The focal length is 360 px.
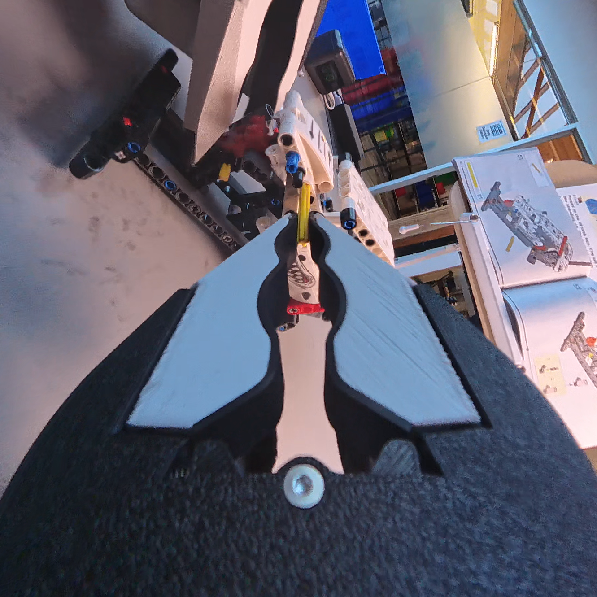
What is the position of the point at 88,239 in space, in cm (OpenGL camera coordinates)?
(-7.4, 2.2, -12.8)

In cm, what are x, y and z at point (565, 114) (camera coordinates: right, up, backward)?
(283.5, 196.4, -351.8)

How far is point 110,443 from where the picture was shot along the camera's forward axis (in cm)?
6.5

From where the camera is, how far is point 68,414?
0.069m

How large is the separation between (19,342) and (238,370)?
0.232 feet

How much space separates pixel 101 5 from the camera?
5.93 inches

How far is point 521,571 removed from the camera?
0.048m

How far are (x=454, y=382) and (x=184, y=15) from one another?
6.26 inches

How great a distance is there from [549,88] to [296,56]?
16.885 ft

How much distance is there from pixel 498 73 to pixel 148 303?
559.0 cm

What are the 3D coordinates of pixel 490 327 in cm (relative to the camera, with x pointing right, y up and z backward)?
(23.7, -3.1, -44.6)

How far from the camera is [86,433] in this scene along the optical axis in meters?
0.067

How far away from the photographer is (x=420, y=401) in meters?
0.070

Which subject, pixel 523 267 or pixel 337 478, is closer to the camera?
pixel 337 478

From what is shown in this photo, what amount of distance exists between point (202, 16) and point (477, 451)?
6.05 inches

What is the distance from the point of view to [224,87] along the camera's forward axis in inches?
5.31

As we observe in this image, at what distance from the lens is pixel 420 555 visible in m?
0.049

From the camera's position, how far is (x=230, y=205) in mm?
206

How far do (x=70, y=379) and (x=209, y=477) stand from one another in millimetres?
82
